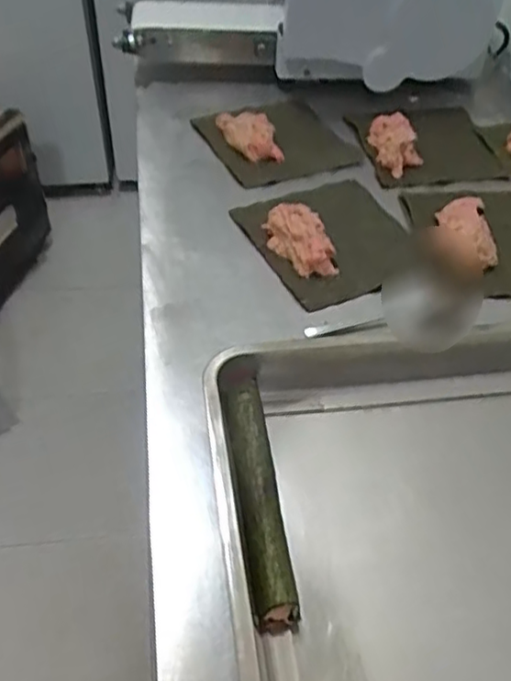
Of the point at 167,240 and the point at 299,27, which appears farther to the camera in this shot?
the point at 299,27

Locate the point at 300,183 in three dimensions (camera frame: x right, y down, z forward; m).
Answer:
(0.056, -0.196, 0.834)

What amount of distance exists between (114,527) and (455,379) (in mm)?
918

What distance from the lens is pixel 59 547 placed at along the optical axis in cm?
131.7

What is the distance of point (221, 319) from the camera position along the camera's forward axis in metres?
0.672

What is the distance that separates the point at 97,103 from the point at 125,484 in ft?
3.216

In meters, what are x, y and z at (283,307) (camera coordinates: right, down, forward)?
(0.029, -0.035, 0.687)

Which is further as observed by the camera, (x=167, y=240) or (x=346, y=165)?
(x=346, y=165)

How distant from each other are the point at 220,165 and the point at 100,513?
0.809 meters

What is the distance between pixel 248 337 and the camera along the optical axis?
651 millimetres

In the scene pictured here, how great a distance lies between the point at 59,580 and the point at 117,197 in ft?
4.148

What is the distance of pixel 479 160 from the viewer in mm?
944

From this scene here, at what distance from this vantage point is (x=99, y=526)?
52.51 inches

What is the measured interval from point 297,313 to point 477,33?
524mm

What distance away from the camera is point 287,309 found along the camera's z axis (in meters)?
0.685

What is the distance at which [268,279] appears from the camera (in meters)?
0.722

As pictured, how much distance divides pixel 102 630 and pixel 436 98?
1088mm

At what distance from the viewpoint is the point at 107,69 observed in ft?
5.336

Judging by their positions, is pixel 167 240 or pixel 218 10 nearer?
pixel 167 240

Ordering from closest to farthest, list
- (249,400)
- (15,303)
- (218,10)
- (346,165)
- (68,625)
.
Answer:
(249,400)
(346,165)
(218,10)
(68,625)
(15,303)

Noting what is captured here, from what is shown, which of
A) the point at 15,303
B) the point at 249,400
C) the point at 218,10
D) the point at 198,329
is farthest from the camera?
the point at 15,303

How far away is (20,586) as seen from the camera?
127.7 centimetres

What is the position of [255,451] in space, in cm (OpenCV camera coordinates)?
(0.0, 9.1, 53.9)
